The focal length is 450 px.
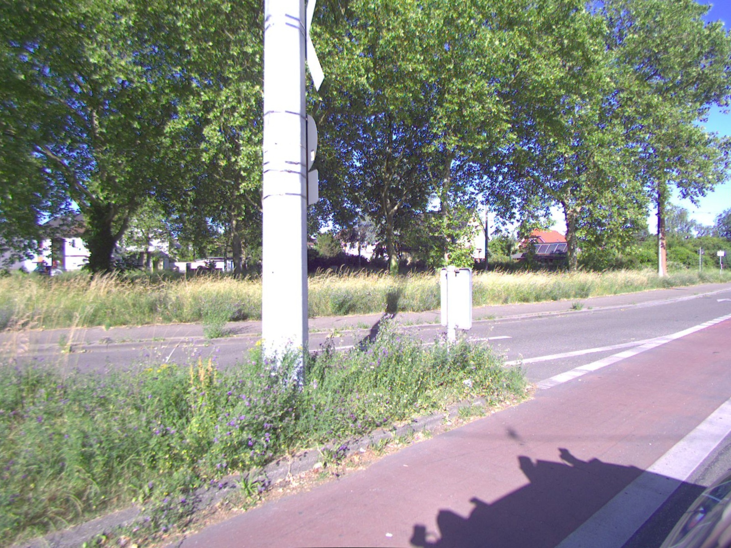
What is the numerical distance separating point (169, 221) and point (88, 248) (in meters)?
23.6

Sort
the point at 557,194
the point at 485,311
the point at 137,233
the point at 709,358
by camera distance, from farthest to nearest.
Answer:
1. the point at 137,233
2. the point at 557,194
3. the point at 485,311
4. the point at 709,358

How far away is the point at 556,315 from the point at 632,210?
11.3m

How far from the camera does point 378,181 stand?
3339 cm

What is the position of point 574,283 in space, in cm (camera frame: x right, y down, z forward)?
(876, 38, 1929)

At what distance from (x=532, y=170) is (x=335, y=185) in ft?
43.4

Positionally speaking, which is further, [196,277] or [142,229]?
[142,229]

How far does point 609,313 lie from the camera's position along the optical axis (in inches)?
583

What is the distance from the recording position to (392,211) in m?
32.7

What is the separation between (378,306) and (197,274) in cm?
548

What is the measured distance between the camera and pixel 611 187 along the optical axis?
2338 cm

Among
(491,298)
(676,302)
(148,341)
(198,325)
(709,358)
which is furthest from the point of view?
(676,302)

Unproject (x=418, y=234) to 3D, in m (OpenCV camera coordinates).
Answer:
(4.14, -2.97, 35.55)

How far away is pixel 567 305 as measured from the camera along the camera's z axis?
16258mm

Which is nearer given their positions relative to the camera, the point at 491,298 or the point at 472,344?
the point at 472,344

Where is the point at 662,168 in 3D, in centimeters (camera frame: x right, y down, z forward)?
(1720, -592, 2680)

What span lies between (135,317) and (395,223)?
1154 inches

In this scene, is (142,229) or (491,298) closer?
(491,298)

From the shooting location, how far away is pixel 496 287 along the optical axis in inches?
661

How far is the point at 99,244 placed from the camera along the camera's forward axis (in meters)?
24.5

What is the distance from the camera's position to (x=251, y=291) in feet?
45.2

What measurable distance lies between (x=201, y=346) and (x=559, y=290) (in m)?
14.5

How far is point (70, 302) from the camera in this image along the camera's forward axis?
11.6 m
